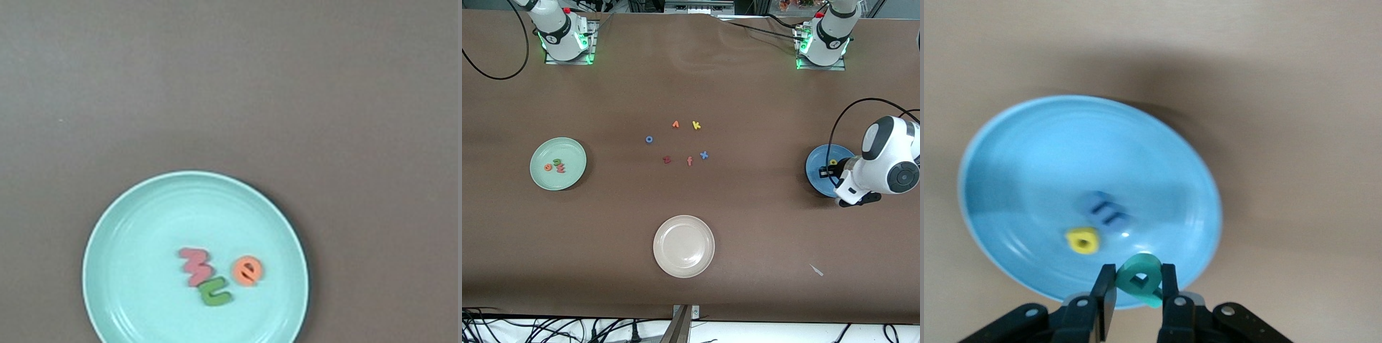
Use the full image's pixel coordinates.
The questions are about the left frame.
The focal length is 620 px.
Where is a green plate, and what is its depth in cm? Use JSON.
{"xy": [141, 302], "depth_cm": 56.2}
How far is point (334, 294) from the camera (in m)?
0.56
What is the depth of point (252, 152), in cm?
54.1
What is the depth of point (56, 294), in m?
0.57
